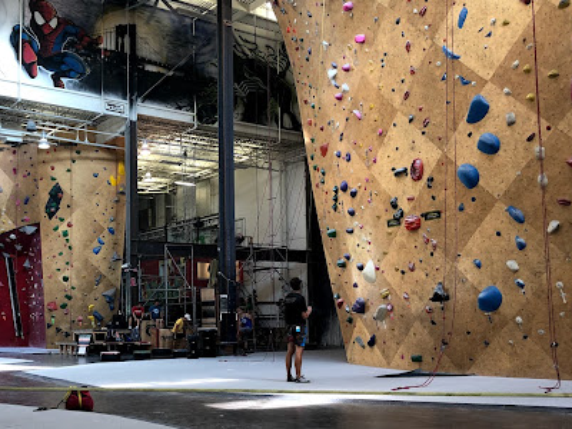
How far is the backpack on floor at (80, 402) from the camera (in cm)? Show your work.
Opposite edges: (64, 401), (93, 401)
Real size ≈ 22.5 cm
Apparent size = 93 - 64 = 29 px
Focal length ≈ 680 px
Distance from the camera = focal length · real size / apparent size = 680 · 22.5 / 29 = 527.6 cm
